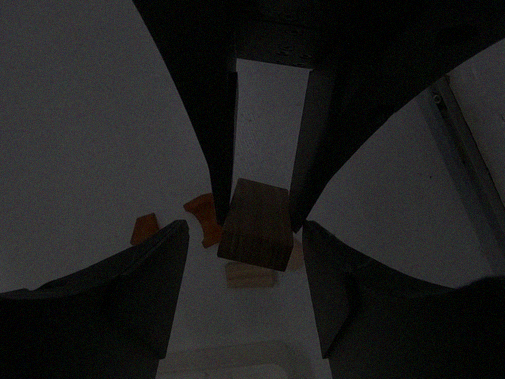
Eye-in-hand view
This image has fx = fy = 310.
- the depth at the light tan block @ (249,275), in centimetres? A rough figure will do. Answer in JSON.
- {"value_cm": 38}
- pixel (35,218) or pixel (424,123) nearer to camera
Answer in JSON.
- {"value": "pixel (424,123)"}
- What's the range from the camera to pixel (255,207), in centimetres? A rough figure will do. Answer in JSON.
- {"value_cm": 15}
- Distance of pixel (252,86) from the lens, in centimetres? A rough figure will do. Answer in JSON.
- {"value_cm": 37}
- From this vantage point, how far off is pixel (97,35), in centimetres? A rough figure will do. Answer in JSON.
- {"value_cm": 42}
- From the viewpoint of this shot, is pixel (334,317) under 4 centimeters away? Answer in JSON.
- {"value": false}
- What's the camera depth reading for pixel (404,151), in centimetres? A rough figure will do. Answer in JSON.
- {"value_cm": 34}
